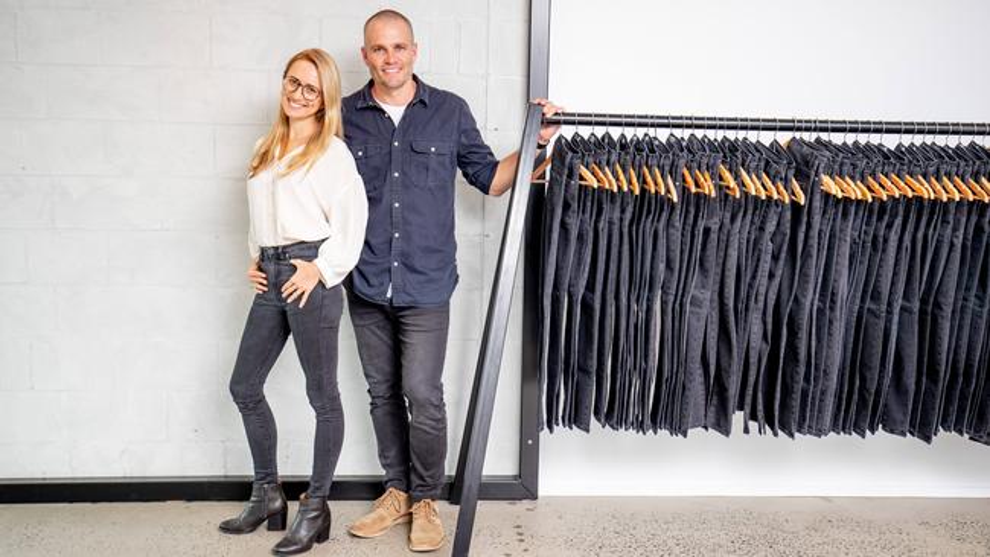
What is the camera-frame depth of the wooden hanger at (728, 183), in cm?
219.7
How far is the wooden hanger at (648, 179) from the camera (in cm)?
220.5
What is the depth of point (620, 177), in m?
2.201
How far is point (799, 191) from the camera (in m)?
2.213
